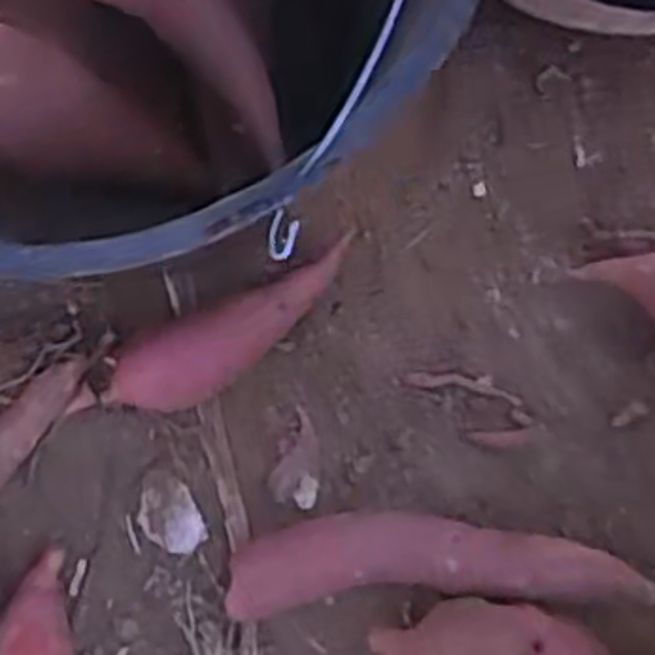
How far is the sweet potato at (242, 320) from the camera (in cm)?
52.2
